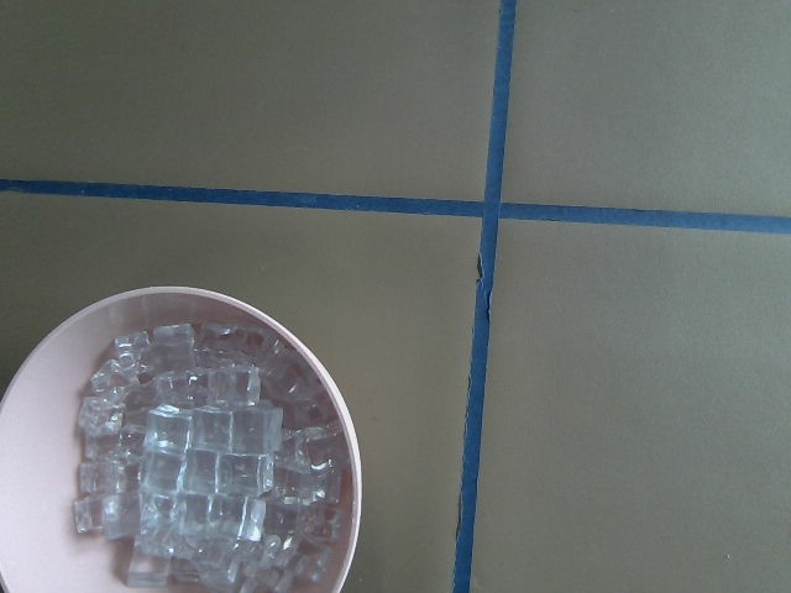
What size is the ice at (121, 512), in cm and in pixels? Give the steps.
Real size ≈ 2.4 cm
Edges: (120, 493), (123, 536)
Size in the image = √((123 - 120)² + (536 - 493)²) = 43 px
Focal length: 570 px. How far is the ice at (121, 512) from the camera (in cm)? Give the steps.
Distance from the camera = focal length × real size / size in the image = 570 × 2.4 / 43 = 31.8 cm
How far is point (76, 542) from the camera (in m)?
0.335
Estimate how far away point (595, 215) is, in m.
0.358
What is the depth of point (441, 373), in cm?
36.5
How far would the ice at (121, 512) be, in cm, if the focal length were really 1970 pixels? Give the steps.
Distance from the camera = focal length × real size / size in the image = 1970 × 2.4 / 43 = 110.0 cm
